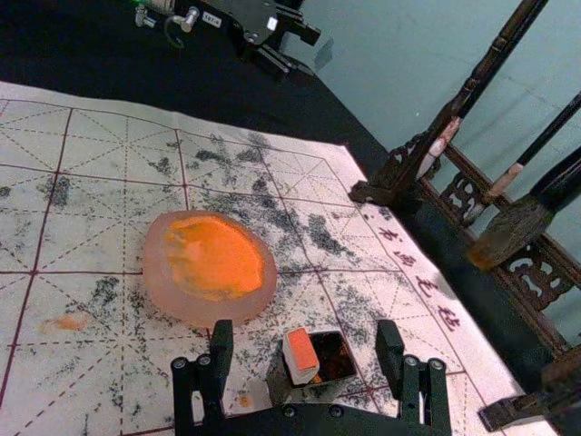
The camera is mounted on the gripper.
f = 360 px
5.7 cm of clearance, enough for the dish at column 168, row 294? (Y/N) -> N
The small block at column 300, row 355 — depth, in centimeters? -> I'd estimate 15.2 cm.
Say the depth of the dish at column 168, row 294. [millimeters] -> That's 219 mm.
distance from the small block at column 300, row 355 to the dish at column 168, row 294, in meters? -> It comes to 0.104 m.
